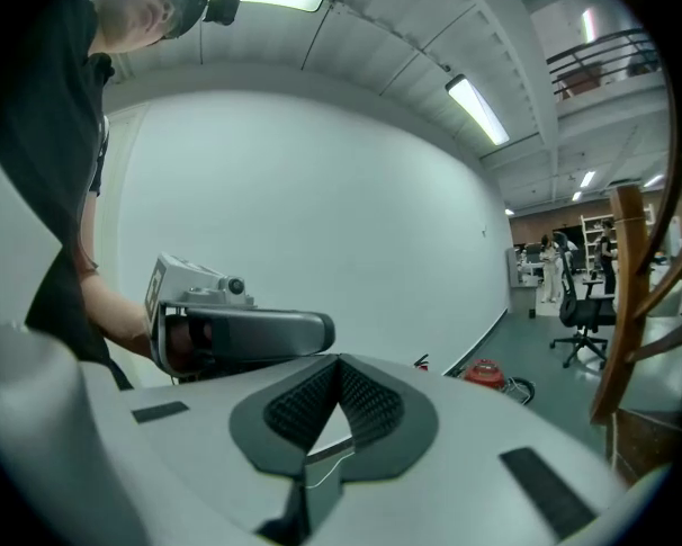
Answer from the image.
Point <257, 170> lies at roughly 669mm from the camera.
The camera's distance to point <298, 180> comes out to 754mm.
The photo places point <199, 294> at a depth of 118mm.
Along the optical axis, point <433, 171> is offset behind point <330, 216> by 438mm.
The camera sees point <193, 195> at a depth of 549mm.
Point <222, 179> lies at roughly 602mm from the camera.
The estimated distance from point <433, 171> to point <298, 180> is 1221mm.
